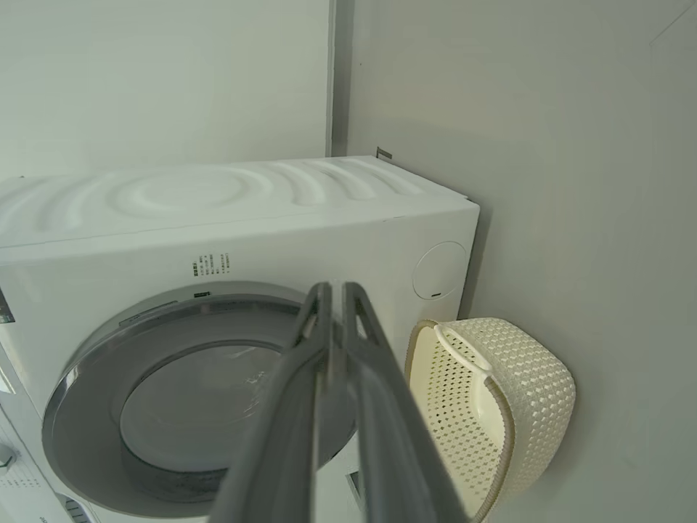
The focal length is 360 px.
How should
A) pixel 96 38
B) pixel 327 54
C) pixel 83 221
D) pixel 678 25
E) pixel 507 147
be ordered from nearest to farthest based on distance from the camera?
pixel 678 25
pixel 83 221
pixel 507 147
pixel 96 38
pixel 327 54

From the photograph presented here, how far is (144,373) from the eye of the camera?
1.407 ft

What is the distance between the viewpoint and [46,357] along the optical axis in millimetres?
390

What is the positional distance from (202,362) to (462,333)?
36.3 cm

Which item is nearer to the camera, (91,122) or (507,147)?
(507,147)

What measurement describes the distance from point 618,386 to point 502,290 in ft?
0.701

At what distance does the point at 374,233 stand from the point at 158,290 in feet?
0.925

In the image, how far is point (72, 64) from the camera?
0.728 metres

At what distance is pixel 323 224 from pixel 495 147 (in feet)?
1.059

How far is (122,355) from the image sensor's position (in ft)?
1.277

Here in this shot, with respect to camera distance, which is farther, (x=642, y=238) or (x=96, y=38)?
(x=96, y=38)

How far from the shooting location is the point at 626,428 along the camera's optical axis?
1.337ft

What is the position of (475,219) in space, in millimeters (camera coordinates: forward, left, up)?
(538, -180, 60)

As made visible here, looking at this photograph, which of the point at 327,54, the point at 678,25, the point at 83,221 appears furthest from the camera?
the point at 327,54

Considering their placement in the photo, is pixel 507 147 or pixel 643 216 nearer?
pixel 643 216

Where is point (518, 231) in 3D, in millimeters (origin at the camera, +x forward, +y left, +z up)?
(564, -254, 45)

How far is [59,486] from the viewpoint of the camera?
0.461 meters

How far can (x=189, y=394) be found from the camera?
48.5 cm

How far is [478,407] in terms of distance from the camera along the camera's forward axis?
2.023 ft

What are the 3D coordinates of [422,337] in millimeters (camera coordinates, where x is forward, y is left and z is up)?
(572, -116, -119)

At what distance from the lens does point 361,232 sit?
481 millimetres

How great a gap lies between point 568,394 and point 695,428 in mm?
126

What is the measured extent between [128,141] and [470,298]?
2.722 feet
